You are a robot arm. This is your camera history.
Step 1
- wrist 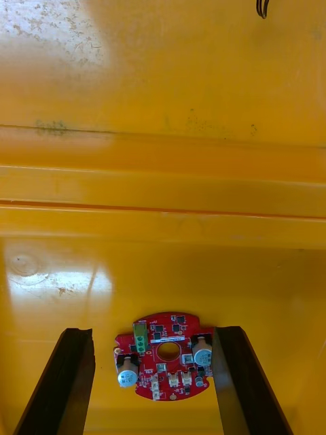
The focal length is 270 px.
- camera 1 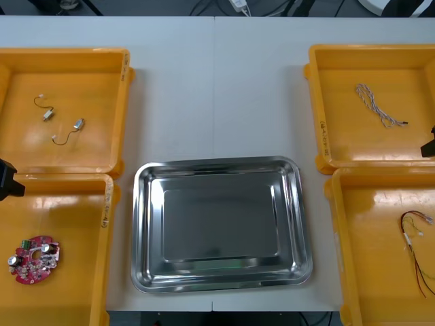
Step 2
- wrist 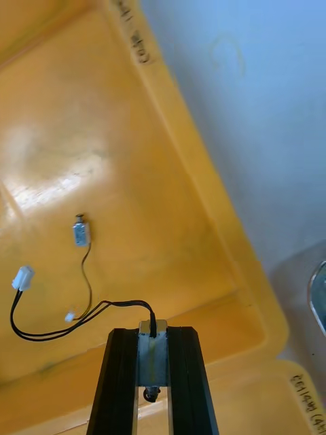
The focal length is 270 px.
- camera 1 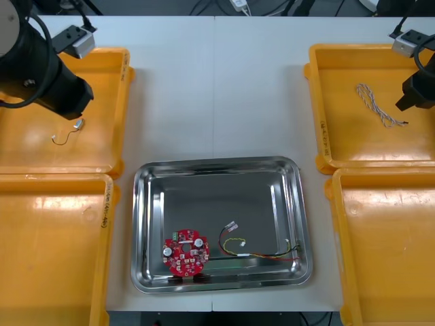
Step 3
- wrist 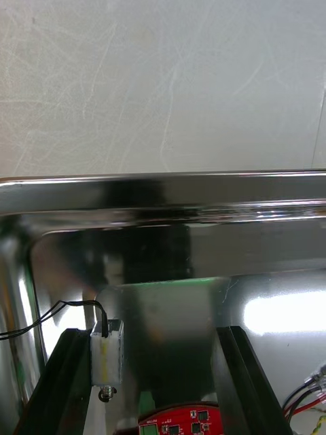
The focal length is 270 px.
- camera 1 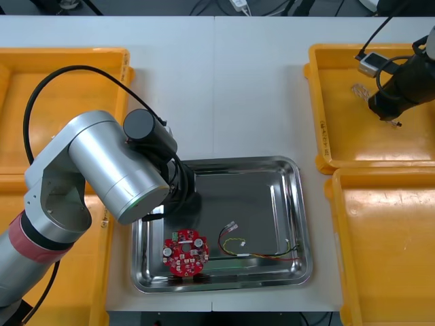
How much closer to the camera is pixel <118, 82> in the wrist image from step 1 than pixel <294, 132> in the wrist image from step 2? 7 cm
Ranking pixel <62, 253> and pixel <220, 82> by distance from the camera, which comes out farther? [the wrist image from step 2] pixel <62, 253>
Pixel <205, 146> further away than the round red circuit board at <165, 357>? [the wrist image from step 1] no
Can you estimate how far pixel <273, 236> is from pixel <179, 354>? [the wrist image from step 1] 16 cm
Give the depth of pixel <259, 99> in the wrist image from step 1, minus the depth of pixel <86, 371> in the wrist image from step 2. -10 cm
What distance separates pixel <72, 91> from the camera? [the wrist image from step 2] 22 cm
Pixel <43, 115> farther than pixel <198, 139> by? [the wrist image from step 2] 7 cm
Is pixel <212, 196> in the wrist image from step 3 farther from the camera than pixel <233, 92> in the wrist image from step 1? no
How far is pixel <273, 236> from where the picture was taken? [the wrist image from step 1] 11 cm
